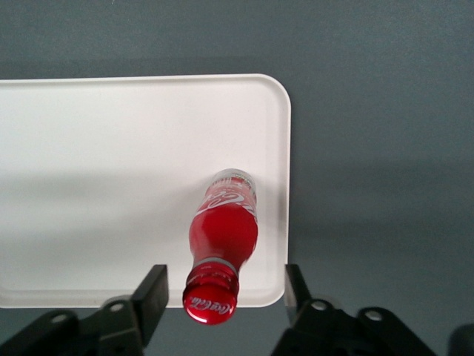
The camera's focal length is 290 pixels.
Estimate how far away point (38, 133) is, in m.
0.30
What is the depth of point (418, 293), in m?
0.35
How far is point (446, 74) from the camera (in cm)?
29.1
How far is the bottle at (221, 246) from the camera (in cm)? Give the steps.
Physical span ≈ 4.4 cm
Edge pixels: (189, 236), (250, 256)
Apparent span = √((250 - 189)² + (256 - 236)²) = 64 px
Depth = focal length · physical span / apparent span = 290 · 4.4 / 64 = 19.9 cm
